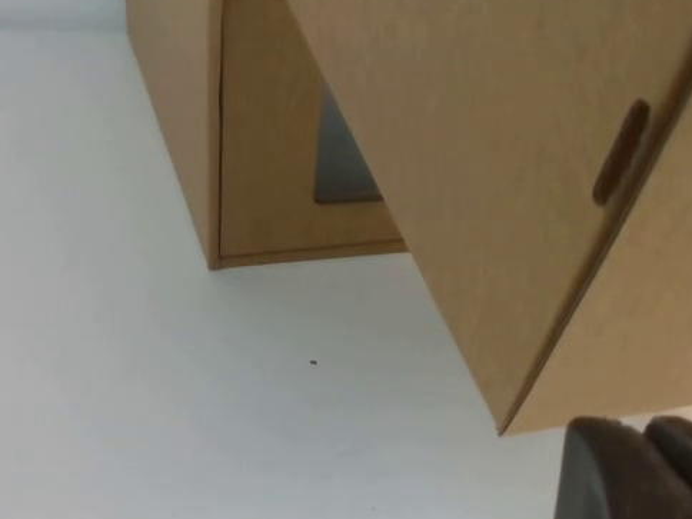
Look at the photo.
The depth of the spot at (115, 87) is 54.4 centimeters.
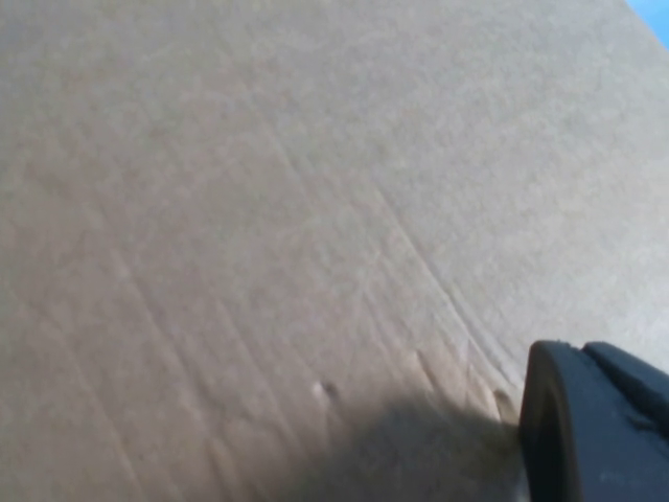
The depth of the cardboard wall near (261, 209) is 11.7 centimeters.
